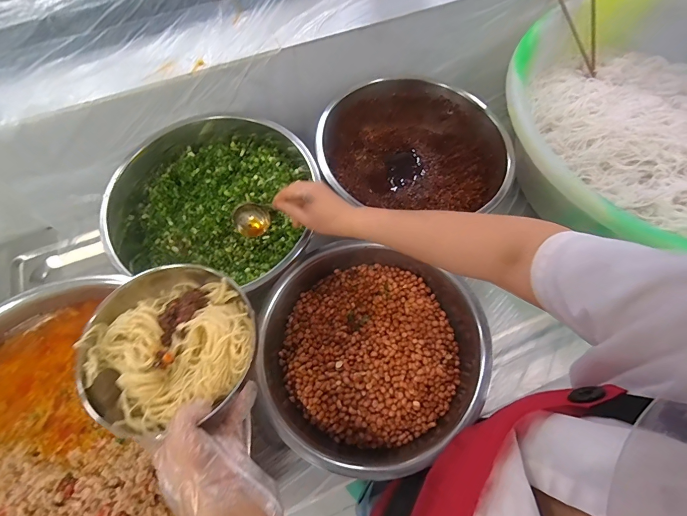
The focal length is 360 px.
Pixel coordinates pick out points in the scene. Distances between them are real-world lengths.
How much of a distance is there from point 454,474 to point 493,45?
822 millimetres

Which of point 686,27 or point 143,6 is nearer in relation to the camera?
point 143,6

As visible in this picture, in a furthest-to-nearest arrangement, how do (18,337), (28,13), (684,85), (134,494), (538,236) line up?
(684,85)
(28,13)
(18,337)
(134,494)
(538,236)

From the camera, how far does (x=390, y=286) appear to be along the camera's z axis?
0.638 metres

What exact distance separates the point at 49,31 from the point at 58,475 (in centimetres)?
67.8

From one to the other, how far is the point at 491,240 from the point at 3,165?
78.8 cm

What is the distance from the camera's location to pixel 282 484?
545mm

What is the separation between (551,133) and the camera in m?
0.686

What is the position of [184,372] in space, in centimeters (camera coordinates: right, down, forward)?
(-16.8, 12.1, 37.7)

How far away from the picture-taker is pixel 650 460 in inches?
7.47

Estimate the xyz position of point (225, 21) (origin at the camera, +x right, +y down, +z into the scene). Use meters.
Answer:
(-0.207, -0.414, 0.626)

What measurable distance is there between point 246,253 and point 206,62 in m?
0.330

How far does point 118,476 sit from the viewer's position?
0.434 m

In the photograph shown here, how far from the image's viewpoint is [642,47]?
0.813 m

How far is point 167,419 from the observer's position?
1.177 feet

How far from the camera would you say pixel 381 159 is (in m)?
0.756

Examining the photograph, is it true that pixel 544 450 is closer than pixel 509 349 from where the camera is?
Yes

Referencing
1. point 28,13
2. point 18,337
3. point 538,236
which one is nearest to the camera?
point 538,236

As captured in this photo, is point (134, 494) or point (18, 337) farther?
point (18, 337)

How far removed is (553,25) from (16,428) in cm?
112.1

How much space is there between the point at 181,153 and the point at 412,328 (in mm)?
557

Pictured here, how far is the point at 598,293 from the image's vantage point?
0.270 metres

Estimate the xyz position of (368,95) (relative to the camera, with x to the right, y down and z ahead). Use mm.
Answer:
(52, -329, 724)
